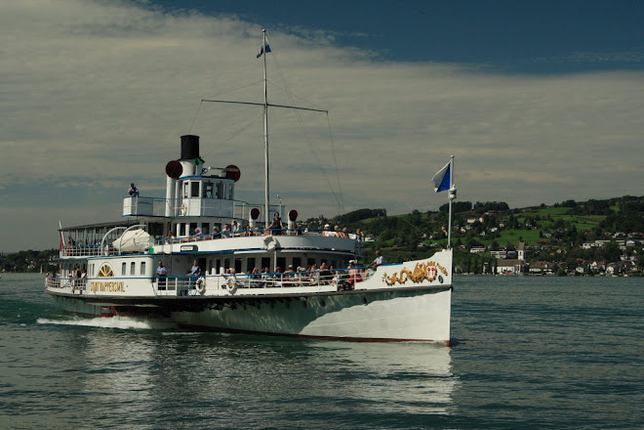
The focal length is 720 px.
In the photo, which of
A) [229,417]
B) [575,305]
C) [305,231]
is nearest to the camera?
[229,417]

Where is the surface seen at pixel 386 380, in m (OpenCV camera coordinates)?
(1.89, 4.82, 20.94)

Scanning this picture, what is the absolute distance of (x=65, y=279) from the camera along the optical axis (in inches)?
1587

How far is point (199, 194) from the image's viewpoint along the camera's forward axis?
35344 millimetres

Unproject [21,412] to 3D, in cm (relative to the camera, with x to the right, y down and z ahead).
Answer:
(-729, 480, 1747)

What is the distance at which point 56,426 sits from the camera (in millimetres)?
16266

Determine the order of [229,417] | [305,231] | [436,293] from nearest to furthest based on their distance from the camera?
[229,417], [436,293], [305,231]

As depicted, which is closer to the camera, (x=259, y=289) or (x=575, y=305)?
(x=259, y=289)

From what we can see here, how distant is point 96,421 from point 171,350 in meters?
10.6

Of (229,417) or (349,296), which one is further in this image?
(349,296)

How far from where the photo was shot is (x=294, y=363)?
2389cm

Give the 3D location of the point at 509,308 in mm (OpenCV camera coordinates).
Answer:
(15132, 7507, 57906)

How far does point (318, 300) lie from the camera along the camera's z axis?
27.1m

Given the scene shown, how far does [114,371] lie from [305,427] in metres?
9.15

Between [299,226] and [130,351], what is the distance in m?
8.22

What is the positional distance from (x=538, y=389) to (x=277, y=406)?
7.72 metres

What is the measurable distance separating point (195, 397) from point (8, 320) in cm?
2738

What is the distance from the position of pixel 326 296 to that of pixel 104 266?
47.9ft

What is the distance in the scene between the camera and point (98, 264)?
122 ft

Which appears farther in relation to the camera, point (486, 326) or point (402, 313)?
point (486, 326)

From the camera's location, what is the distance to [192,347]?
91.6 feet

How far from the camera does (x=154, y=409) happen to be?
17.8m

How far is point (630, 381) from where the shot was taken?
22.3 metres
